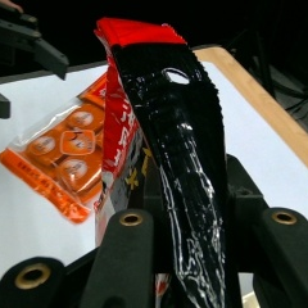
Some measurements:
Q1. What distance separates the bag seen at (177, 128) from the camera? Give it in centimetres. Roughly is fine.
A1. approximately 8 centimetres

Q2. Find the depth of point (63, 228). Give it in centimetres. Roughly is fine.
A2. approximately 37 centimetres

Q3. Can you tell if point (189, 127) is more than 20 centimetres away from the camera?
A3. no

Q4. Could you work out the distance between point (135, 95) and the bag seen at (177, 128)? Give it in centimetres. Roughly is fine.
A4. approximately 2 centimetres

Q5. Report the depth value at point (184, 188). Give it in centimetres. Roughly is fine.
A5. approximately 8 centimetres

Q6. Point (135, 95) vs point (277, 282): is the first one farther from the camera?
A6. yes

